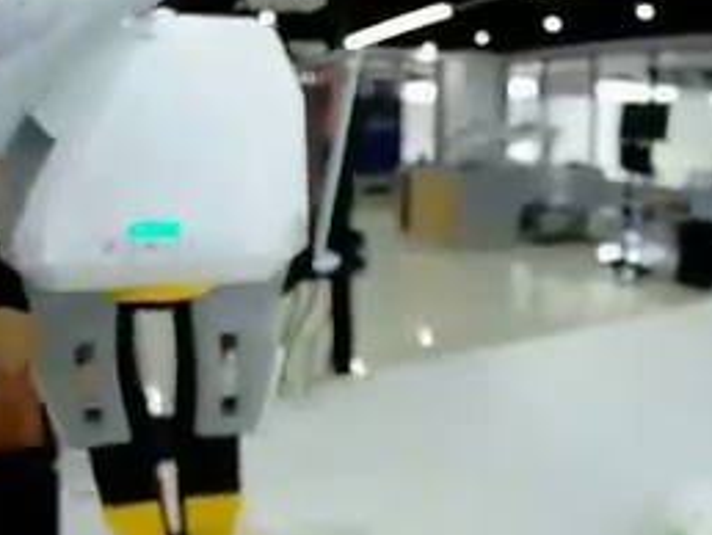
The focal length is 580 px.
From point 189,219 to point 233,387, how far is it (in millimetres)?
89

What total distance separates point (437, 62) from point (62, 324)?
19.467 ft

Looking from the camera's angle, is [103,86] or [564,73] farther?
[564,73]

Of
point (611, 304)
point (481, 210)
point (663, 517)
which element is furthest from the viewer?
point (481, 210)

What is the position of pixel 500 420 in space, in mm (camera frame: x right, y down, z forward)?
(156, 163, 599)

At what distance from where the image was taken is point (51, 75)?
9.3 centimetres

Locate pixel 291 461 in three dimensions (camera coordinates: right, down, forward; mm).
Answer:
(-61, 181, 524)

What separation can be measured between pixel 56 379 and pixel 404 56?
579.9cm

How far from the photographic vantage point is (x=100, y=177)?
99 millimetres

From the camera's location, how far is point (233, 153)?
11.0 cm

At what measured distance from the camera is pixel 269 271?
0.382 feet

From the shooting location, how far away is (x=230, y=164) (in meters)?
0.11

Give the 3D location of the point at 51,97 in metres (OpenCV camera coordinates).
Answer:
(-0.056, -0.033, 0.095)

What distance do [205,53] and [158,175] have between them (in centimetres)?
2.9

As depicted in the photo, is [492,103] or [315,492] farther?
[492,103]

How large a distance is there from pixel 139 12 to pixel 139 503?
0.15 m

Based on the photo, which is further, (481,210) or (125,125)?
(481,210)

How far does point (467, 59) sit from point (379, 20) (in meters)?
0.97

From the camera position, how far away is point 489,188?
517.5 centimetres

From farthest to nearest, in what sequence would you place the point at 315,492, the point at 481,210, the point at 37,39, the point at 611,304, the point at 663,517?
the point at 481,210
the point at 611,304
the point at 315,492
the point at 663,517
the point at 37,39

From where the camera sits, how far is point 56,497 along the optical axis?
45.2cm

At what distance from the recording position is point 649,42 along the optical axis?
513.3cm

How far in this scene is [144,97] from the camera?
0.336ft
